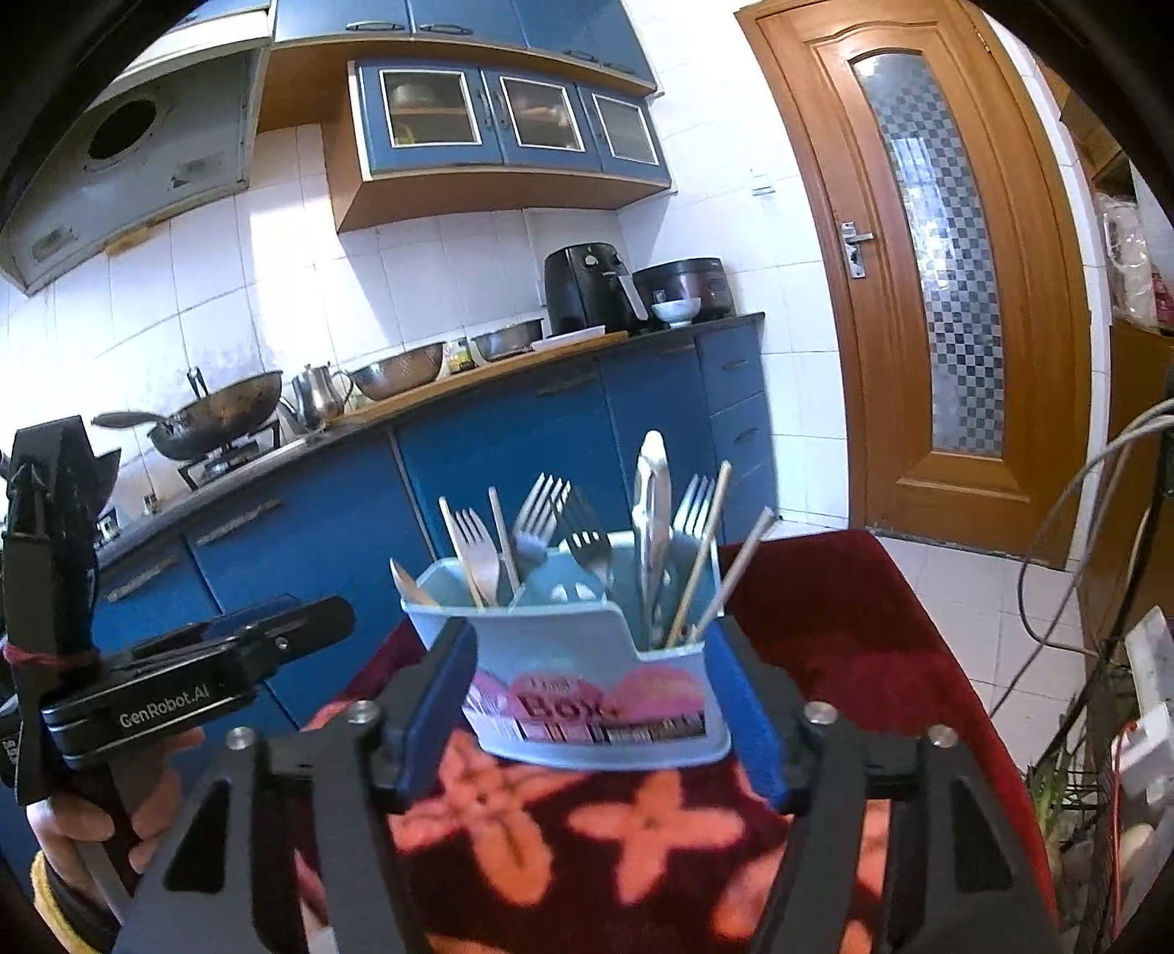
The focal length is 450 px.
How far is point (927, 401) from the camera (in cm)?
106.3
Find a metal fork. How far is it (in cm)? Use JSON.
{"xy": [588, 544], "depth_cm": 27.1}
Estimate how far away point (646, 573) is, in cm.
26.6
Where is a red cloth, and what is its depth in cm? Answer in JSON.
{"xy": [519, 859], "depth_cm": 20.7}
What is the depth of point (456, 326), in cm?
122.0
